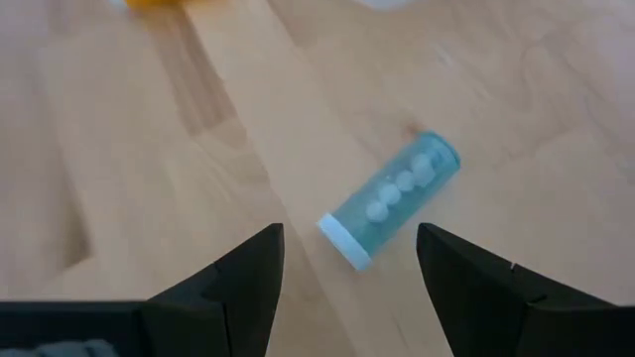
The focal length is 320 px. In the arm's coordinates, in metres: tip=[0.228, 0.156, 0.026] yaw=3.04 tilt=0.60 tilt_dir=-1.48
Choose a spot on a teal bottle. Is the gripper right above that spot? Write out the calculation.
Teal bottle: at (390, 198)
Where the gripper would land: (351, 236)
Gap right in the image ≈ 0.016 m
Gap up in the image ≈ 0.015 m
Image right, in the arm's axes = (cos(yaw), sin(yaw)) = (cos(3.04), sin(3.04)) = (-0.995, 0.101)
Image up, in the arm's axes = (-sin(yaw), cos(yaw)) = (-0.101, -0.995)
Move = gap right × image right + gap up × image up = 0.016 × (-0.995, 0.101) + 0.015 × (-0.101, -0.995) = (-0.017, -0.013) m
New position = tip + move = (0.228, 0.156) + (-0.017, -0.013) = (0.211, 0.143) m
Length of the move = √((-0.017)² + (-0.013)²) = 0.021 m
Lined up (within 0.02 m)? 0.021 ≥ 0.02, so no
